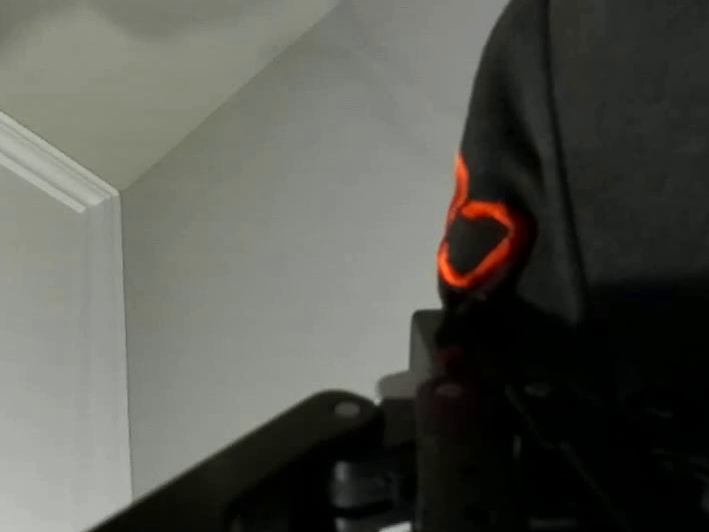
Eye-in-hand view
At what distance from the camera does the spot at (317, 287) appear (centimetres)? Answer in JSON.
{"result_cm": 98.5}
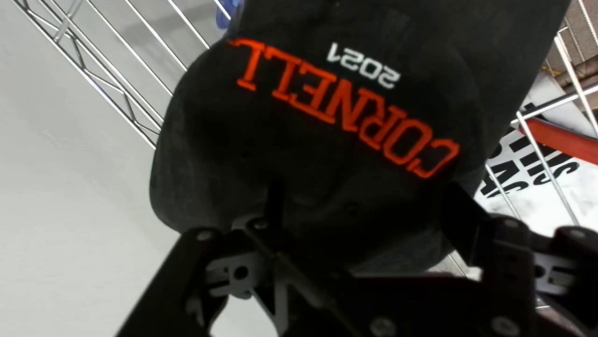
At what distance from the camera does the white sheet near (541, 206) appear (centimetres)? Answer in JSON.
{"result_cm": 52.0}
